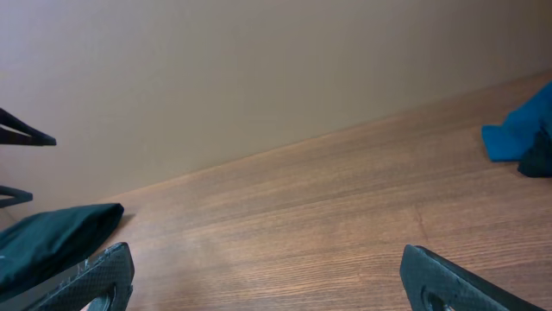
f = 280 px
Input: If I wanted my jaws lined up with the blue garment near column 509, row 138, how far would I slide sideways?
Options: right 31.5 cm | left 31.5 cm
Output: right 31.5 cm
Input: How far past the fingertips, in the pointing direction, is the blue garment near column 509, row 138?
Options: 13.1 cm | 27.7 cm
Output: 27.7 cm
